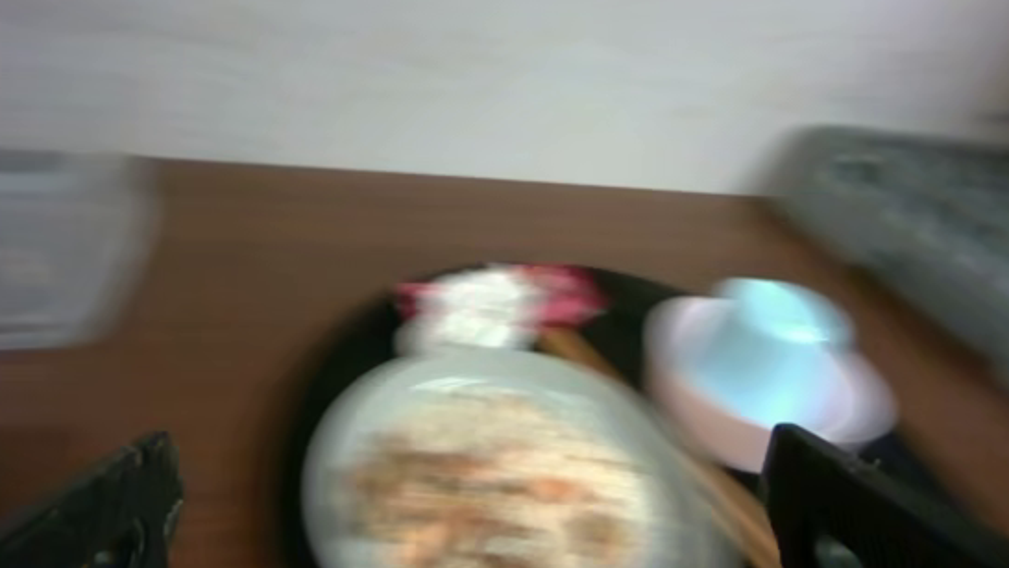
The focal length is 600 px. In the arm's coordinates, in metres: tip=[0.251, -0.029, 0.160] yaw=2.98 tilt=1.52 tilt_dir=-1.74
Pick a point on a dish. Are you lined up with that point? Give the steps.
Dish: at (595, 404)
Spot straight below the gripper: below the picture
Gap right in the picture ≈ 0.095 m
Gap up in the picture ≈ 0.193 m
Picture right, in the arm's axes = (cos(yaw), sin(yaw)) = (cos(2.98), sin(2.98)) = (-0.987, 0.161)
Picture up, in the arm's axes = (-sin(yaw), cos(yaw)) = (-0.161, -0.987)
Move = gap right × picture right + gap up × picture up = 0.095 × (-0.987, 0.161) + 0.193 × (-0.161, -0.987) = (-0.125, -0.175) m
Target = tip + move = (0.251, -0.029) + (-0.125, -0.175) = (0.126, -0.204) m
Distance to move = √((-0.125)² + (-0.175)²) = 0.215 m
Lined up (within 0.02 m)? 0.215 ≥ 0.02, so no
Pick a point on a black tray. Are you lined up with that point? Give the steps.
Black tray: at (357, 348)
Spot straight below the gripper: below the picture
Gap right in the picture ≈ -0.048 m
Gap up in the picture ≈ 0.223 m
Picture right, in the arm's axes = (cos(yaw), sin(yaw)) = (cos(2.98), sin(2.98)) = (-0.987, 0.161)
Picture up, in the arm's axes = (-sin(yaw), cos(yaw)) = (-0.161, -0.987)
Move = gap right × picture right + gap up × picture up = -0.048 × (-0.987, 0.161) + 0.223 × (-0.161, -0.987) = (0.011, -0.228) m
Target = tip + move = (0.251, -0.029) + (0.011, -0.228) = (0.262, -0.257) m
Distance to move = √(0.011² + (-0.228)²) = 0.228 m
Lined up (within 0.02 m)? 0.228 ≥ 0.02, so no
